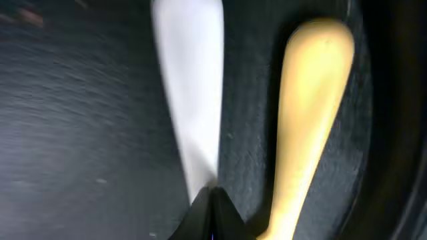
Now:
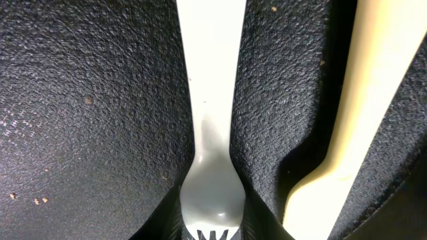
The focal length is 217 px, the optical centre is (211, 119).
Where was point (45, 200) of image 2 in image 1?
out of view
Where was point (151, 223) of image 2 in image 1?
on the gripper
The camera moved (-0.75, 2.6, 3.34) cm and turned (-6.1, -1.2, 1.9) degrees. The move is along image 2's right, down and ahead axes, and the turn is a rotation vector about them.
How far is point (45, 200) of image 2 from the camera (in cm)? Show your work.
Match in image 1: out of view, so can't triangulate
Estimated depth ≈ 9.6 cm
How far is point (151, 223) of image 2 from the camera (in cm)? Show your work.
Match in image 1: it moves with the camera, so can't triangulate
Estimated depth ≈ 6.2 cm
